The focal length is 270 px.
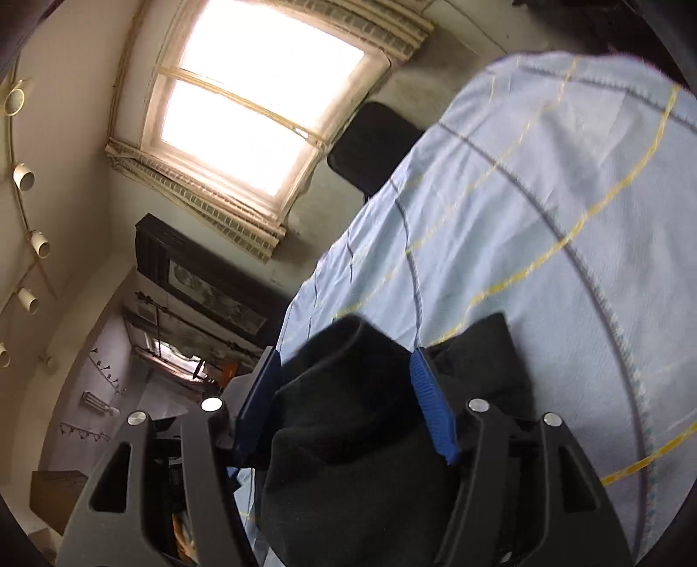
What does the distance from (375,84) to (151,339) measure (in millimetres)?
3957

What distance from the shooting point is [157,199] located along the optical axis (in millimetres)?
1521

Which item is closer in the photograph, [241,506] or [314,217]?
[241,506]

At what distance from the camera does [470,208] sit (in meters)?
0.266

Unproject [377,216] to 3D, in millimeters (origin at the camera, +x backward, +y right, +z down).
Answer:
(-535, 64, -144)

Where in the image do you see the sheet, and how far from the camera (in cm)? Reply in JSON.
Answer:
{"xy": [544, 227], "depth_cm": 16.5}

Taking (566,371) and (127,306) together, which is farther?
(127,306)

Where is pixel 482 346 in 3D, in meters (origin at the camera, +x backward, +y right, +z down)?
(-0.149, 0.085, 0.038)

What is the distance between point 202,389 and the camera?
377.0 centimetres

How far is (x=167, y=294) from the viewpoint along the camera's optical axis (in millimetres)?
2039

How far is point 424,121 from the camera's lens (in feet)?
3.505

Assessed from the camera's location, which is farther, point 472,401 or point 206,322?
point 206,322

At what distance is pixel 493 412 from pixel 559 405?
8.7 cm

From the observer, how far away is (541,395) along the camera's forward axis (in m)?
0.118

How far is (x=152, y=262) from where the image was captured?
177.8cm

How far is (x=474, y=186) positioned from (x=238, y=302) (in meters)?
1.908

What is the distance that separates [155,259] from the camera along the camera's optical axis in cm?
175.2

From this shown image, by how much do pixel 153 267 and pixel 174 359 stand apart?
2.063 m
